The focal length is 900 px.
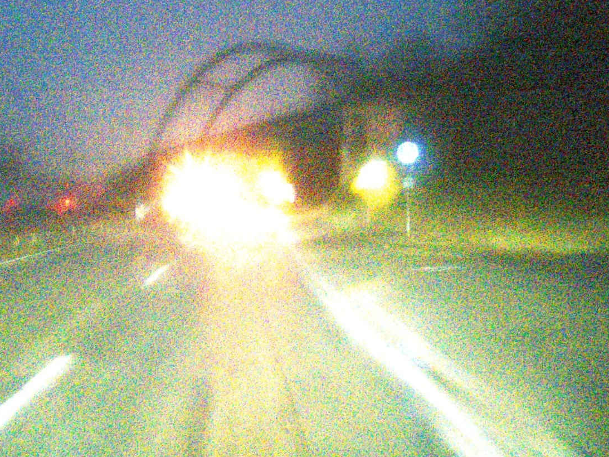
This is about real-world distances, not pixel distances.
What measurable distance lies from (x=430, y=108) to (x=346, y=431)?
73.6 feet

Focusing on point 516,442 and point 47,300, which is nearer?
point 516,442

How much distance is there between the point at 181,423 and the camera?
6.76 metres

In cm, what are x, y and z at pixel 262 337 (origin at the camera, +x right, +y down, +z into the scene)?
(-51, 124, 1075)

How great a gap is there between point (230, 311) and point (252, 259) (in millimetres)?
12803

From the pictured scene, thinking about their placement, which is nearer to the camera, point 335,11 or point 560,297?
point 560,297

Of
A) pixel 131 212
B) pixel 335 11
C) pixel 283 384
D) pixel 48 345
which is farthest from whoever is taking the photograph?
pixel 131 212

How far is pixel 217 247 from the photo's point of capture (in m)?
26.1

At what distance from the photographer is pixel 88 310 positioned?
12819 millimetres

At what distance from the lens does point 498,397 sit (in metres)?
7.62

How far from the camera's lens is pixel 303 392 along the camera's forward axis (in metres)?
7.89

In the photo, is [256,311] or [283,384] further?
[256,311]

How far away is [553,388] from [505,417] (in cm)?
91

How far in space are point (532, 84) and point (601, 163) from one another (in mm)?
9715

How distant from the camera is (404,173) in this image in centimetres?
2836

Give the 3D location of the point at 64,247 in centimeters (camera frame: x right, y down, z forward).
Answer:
(-753, 58, 2789)

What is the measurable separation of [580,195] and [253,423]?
1876cm

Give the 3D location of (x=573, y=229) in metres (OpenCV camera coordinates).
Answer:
(6.18, 0.03, 21.20)

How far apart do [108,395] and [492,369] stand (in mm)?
3571

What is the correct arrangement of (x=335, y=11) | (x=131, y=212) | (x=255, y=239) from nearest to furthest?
(x=255, y=239) → (x=335, y=11) → (x=131, y=212)

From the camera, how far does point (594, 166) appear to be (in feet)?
87.4

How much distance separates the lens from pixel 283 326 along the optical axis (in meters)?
11.8

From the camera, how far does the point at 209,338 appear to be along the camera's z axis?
1090 centimetres
